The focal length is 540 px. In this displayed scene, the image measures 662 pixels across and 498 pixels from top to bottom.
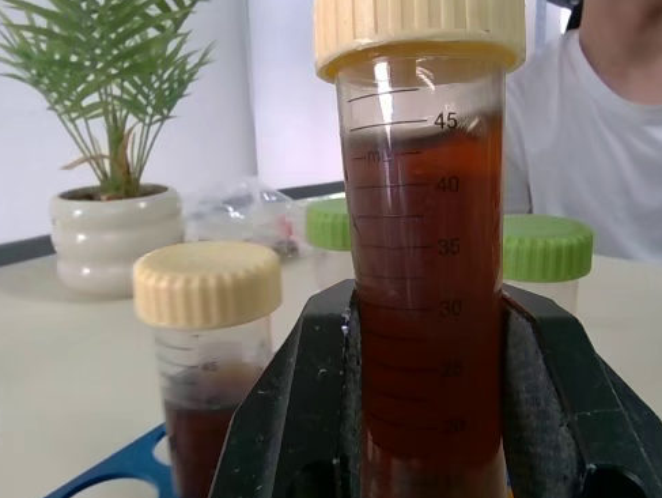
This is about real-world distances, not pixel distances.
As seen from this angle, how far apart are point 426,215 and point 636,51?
0.713 metres

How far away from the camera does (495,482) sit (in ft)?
0.279

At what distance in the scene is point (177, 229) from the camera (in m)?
0.466

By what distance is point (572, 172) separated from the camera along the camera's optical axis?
0.700 metres

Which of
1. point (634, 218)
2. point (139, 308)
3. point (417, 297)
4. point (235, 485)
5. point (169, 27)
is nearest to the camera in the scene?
point (235, 485)

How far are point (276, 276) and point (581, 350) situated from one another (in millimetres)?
82

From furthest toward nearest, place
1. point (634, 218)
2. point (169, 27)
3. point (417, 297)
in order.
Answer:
point (634, 218) → point (169, 27) → point (417, 297)

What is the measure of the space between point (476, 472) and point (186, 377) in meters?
0.075

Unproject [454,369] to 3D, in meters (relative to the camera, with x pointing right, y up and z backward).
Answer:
(0.018, -0.018, -0.079)

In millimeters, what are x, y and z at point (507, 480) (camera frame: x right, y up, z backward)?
(30, -39, -88)

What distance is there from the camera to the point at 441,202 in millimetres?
76

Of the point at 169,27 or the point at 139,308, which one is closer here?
the point at 139,308

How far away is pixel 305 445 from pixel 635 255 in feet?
2.446

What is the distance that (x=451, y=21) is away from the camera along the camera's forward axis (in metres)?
0.070

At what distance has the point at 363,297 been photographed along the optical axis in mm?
85

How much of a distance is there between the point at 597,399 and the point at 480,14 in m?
0.051

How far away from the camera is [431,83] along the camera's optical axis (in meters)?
0.074

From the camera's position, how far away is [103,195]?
45.6cm

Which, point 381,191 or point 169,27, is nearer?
point 381,191

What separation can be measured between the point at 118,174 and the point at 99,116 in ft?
0.160

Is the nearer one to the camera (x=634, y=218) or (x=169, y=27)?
(x=169, y=27)

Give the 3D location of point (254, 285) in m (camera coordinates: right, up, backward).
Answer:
(-0.018, -0.009, -0.128)

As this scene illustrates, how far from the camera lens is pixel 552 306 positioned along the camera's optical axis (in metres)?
0.079
